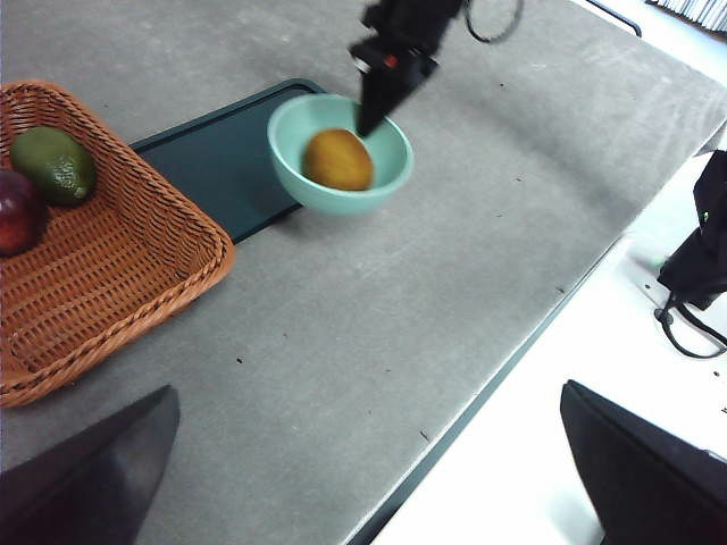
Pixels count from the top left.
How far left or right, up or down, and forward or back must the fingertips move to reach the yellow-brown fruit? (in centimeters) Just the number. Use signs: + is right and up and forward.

(-3.2, 0.4, 37.7)

